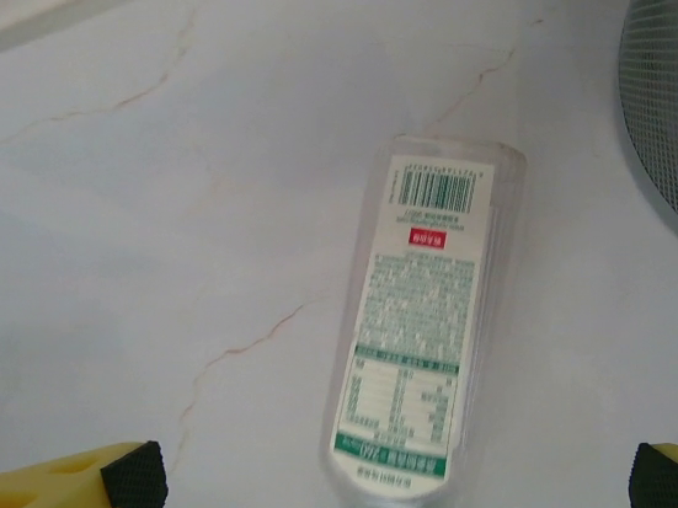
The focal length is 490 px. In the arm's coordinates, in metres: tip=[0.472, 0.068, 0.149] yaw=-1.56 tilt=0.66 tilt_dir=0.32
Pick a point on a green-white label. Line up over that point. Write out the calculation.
Green-white label: pixel (398, 427)
Going straight down, the gripper lands at: (444, 427)
Gap right in the image: about -0.015 m
Gap up in the image: about -0.001 m
Image right, in the arm's axes = (cos(yaw), sin(yaw)) = (cos(-1.56), sin(-1.56)) = (0.011, -1.000)
Image up, in the arm's axes = (-sin(yaw), cos(yaw)) = (1.000, 0.011)
Move = gap right * image right + gap up * image up = -0.015 * (0.011, -1.000) + (-0.001) * (1.000, 0.011) = (-0.001, 0.015) m
New position = tip + move = (0.472, 0.068) + (-0.001, 0.015) = (0.471, 0.083) m
Distance to move = sqrt((-0.001)^2 + 0.015^2) = 0.015 m
Lined up before the move (within 0.02 m)? 0.015 < 0.02, so yes
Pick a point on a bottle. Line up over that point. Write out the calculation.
Bottle: pixel (441, 199)
Going straight down, the gripper lands at: (444, 427)
Gap right in the image: about 0.001 m
Gap up in the image: about 0.076 m
Image right, in the arm's axes = (cos(yaw), sin(yaw)) = (cos(-1.56), sin(-1.56)) = (0.011, -1.000)
Image up, in the arm's axes = (-sin(yaw), cos(yaw)) = (1.000, 0.011)
Move = gap right * image right + gap up * image up = 0.001 * (0.011, -1.000) + 0.076 * (1.000, 0.011) = (0.076, 0.000) m
New position = tip + move = (0.472, 0.068) + (0.076, 0.000) = (0.548, 0.068) m
Distance to move = sqrt(0.076^2 + 0.000^2) = 0.076 m
Lined up before the move (within 0.02 m)? 0.076 >= 0.02, so no
